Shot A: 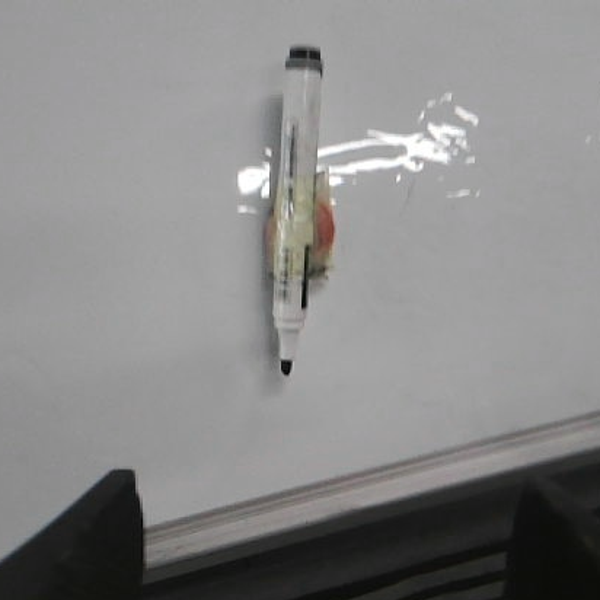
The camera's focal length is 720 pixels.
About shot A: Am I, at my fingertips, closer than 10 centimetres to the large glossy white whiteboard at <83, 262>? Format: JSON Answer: {"estimate": false}
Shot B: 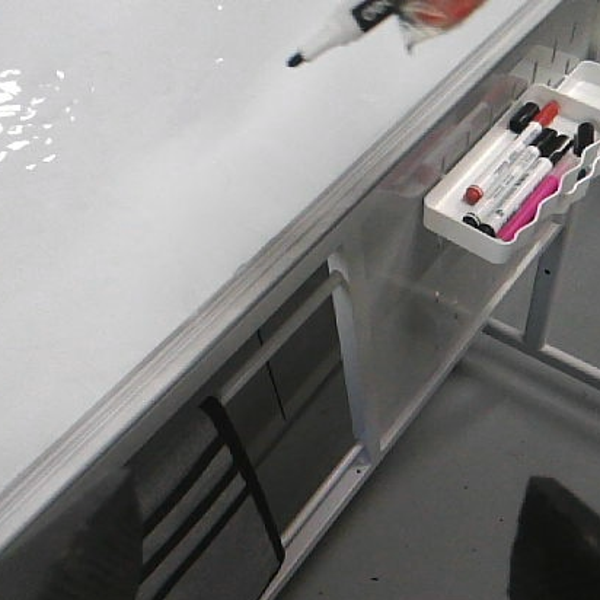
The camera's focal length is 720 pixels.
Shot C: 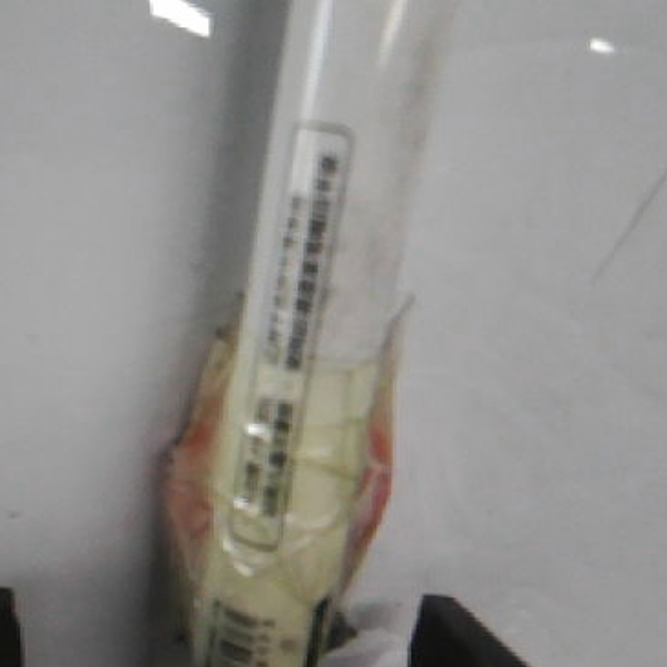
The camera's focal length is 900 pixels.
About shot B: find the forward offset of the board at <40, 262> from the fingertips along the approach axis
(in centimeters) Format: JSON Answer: {"estimate_cm": 21.2}
